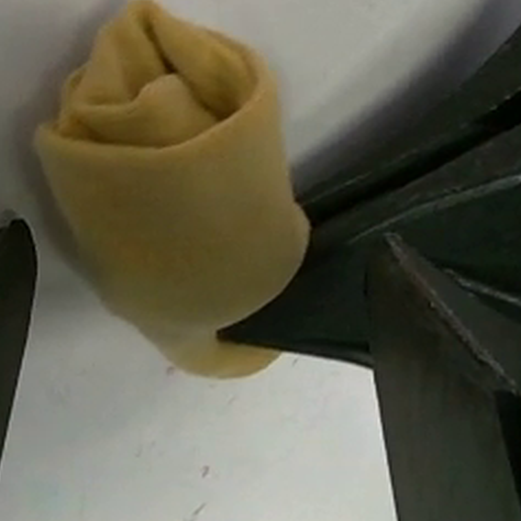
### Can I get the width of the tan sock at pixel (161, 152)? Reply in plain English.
Best guess: 39 mm.

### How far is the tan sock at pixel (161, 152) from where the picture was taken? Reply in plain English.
Close to 135 mm.

